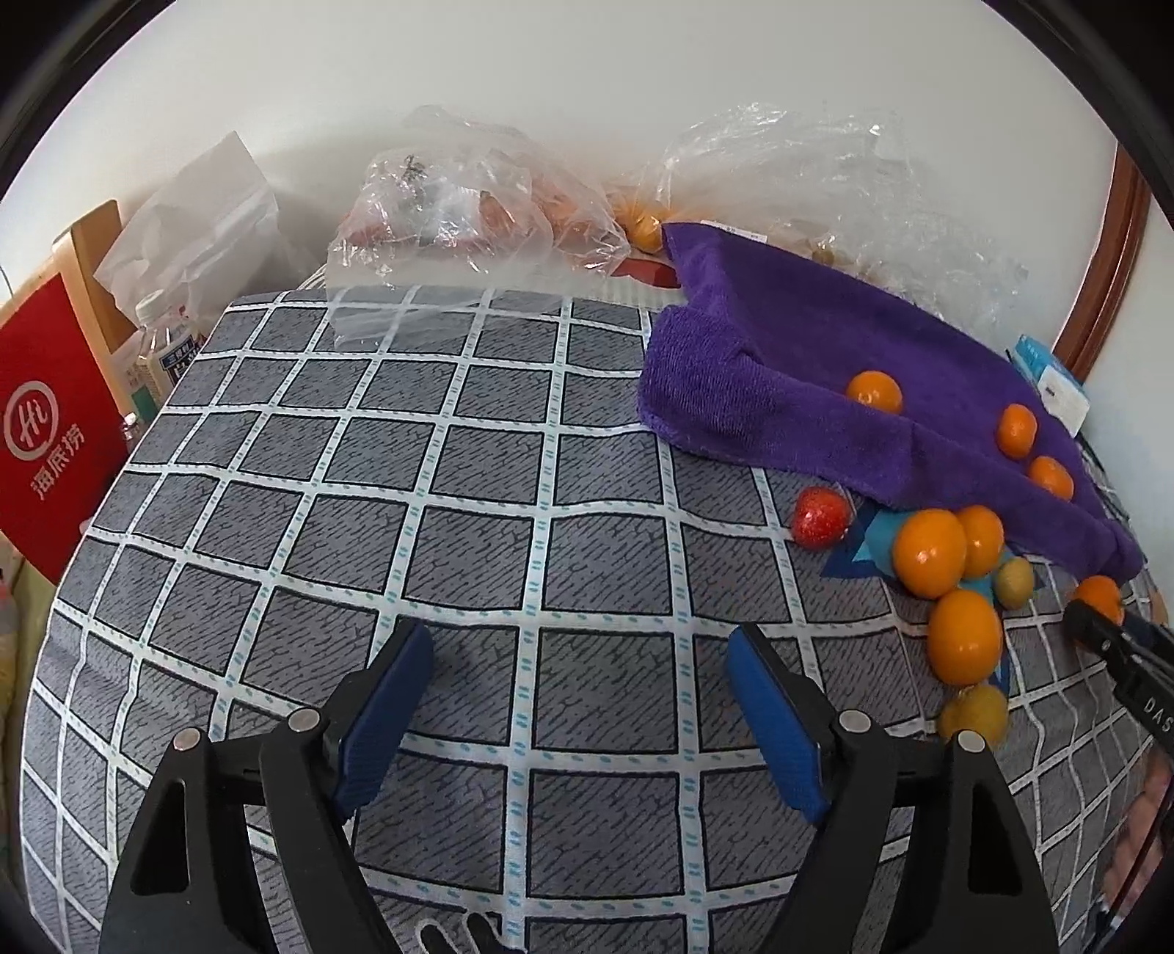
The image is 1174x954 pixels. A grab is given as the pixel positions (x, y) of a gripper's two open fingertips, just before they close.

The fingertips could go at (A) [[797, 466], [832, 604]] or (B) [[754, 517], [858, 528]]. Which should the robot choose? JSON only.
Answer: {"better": "B", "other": "blocked"}

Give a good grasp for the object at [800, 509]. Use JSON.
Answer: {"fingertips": [[768, 491], [854, 564]]}

